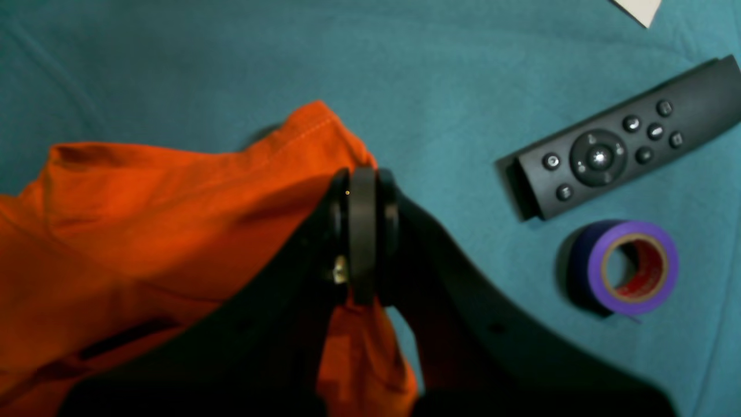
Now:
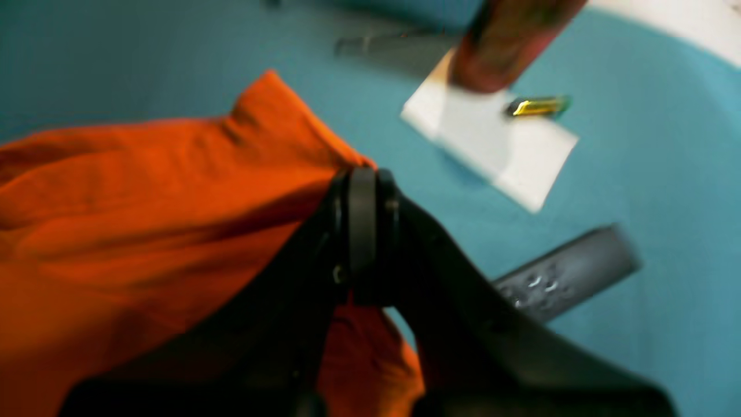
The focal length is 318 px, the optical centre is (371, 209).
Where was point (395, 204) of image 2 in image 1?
on the gripper
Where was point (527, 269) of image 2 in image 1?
[619, 116]
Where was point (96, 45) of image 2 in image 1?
out of view
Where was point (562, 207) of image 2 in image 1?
[681, 30]
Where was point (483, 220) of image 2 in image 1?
[563, 51]
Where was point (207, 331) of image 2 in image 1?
on the gripper
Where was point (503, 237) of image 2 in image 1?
[588, 75]
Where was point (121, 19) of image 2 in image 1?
out of view
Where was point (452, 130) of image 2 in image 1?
out of view
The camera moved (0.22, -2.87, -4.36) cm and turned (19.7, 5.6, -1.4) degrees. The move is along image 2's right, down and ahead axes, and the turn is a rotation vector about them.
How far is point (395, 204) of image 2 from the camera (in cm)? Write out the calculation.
In image 1: it moves with the camera, so can't triangulate
Depth by eye ≈ 9.6 cm
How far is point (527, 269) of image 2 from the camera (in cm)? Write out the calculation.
In image 1: (619, 116)
Lens distortion: small
With the camera's turn undone = (619, 116) rotated by (-19.7, -5.6, 1.4) degrees = (566, 235)
Disparity in x = 566 - 527 = 39 px
Pixels from centre = 566 - 371 = 195 px
Depth = (focal length × move right - pixels from centre × move ahead) / disparity = (318 × 0.22 - 195 × (-4.36)) / 39 = (69.96 - (-850.2)) / 39 = 920.16 / 39 = 23.6 cm
